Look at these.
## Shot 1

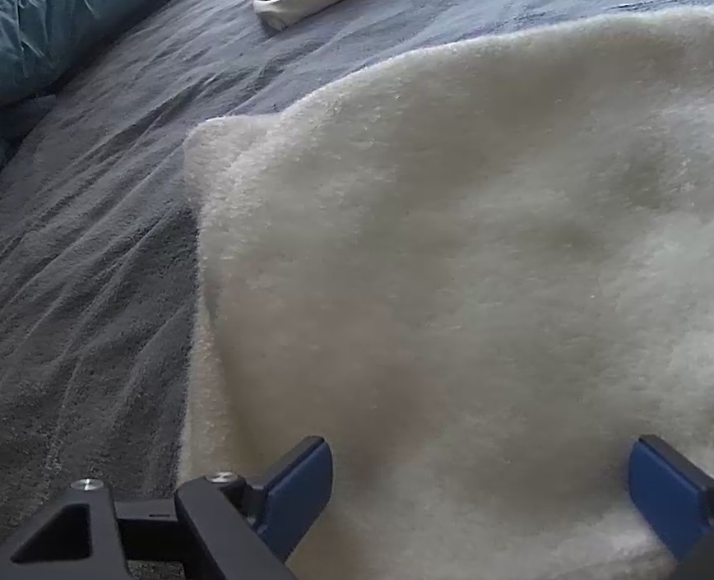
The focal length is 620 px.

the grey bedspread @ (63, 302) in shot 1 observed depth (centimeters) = 37.0
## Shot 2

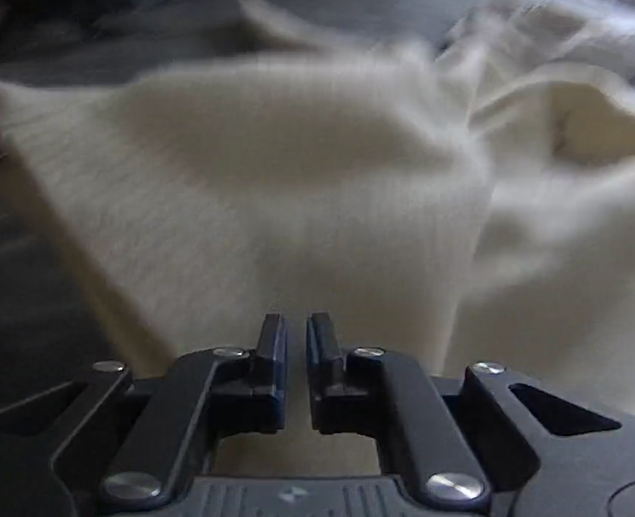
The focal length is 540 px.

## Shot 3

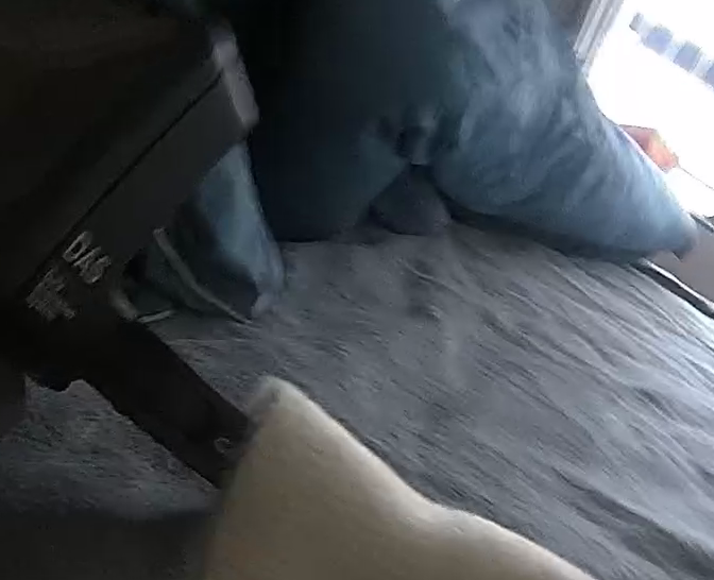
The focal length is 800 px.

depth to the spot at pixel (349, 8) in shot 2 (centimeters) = 77.1
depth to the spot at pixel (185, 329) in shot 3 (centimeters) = 35.7
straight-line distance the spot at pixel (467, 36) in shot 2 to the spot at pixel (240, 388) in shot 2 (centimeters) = 67.0
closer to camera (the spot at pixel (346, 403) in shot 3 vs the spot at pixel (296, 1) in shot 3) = spot at pixel (346, 403) in shot 3
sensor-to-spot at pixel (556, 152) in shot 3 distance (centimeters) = 75.7
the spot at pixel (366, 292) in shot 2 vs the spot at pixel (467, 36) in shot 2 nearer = spot at pixel (366, 292) in shot 2
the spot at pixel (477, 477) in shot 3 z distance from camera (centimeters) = 35.6
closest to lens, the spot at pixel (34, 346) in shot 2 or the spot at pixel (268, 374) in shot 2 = spot at pixel (268, 374) in shot 2
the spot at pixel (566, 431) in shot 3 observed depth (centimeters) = 46.5
